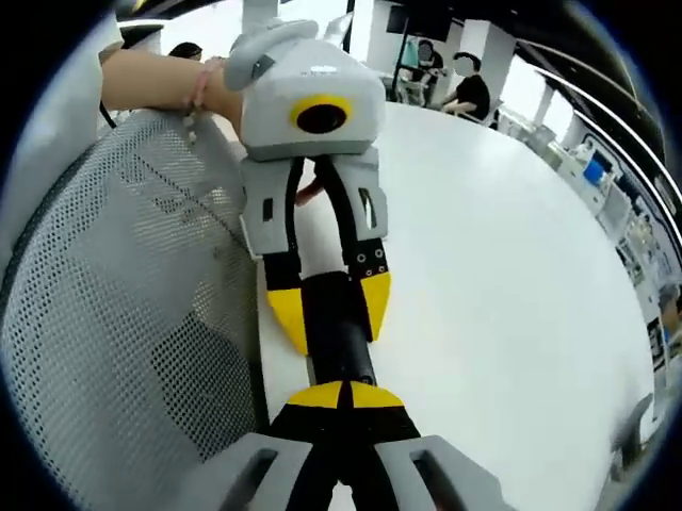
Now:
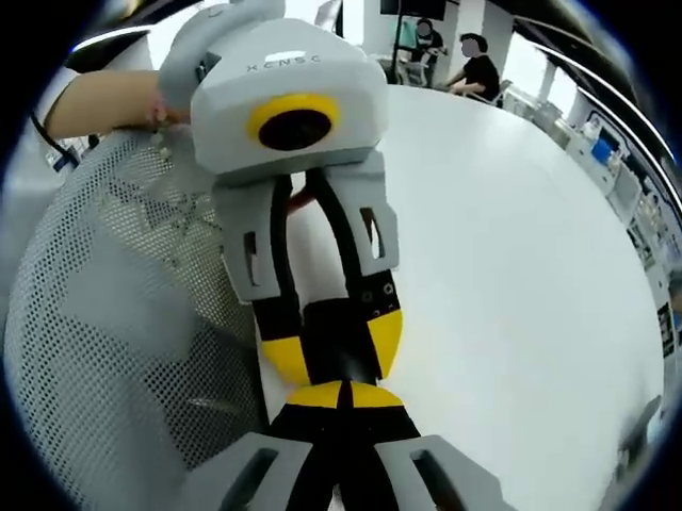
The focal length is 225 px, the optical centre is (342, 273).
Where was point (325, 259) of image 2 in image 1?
[326, 244]
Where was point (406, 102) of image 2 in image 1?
[404, 118]
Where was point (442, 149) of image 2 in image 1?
[436, 163]
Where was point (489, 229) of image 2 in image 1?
[475, 232]
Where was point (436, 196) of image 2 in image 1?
[427, 202]
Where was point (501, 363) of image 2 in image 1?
[486, 347]
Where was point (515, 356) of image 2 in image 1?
[499, 341]
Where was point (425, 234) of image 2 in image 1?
[416, 232]
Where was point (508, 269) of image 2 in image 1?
[492, 267]
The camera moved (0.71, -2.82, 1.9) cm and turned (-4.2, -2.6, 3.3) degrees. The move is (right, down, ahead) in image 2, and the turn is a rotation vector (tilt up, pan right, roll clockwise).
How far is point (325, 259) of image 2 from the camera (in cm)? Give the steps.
Match in image 1: (326, 244)
Lens distortion: small
Corrected for the turn = (326, 244) rotated by (4.2, 2.6, -3.3) degrees = (334, 228)
Disparity in y = 228 - 259 = -31 px
Pixels from centre = 228 - 273 = -45 px
Depth = (focal length * move down - pixels from centre * move ahead) / disparity = (225 * (-2.82) - (-45) * 1.9) / (-31) = (-634.5 - (-85.5)) / (-31) = -549 / (-31) = 17.7 cm
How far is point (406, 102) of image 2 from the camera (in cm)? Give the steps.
Match in image 1: (404, 118)
Lens distortion: too large to triangulate
Depth by eye ~ 41.6 cm
